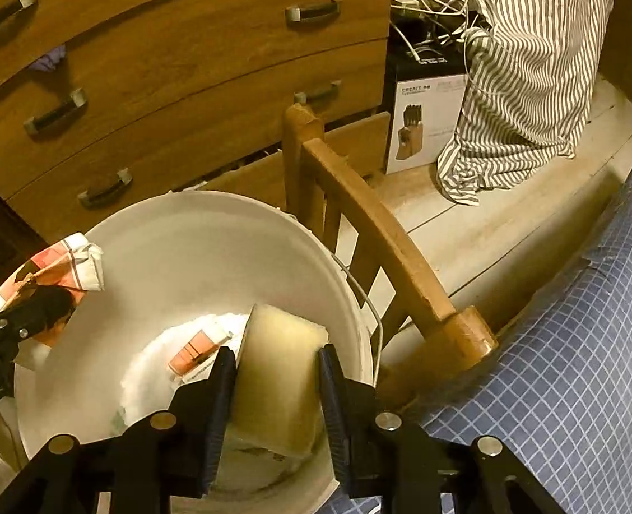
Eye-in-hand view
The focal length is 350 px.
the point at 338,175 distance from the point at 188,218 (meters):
0.114
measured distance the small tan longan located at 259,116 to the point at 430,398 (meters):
Not in view.
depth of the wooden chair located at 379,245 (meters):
0.231
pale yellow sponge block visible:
YES.
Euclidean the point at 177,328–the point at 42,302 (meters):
0.194
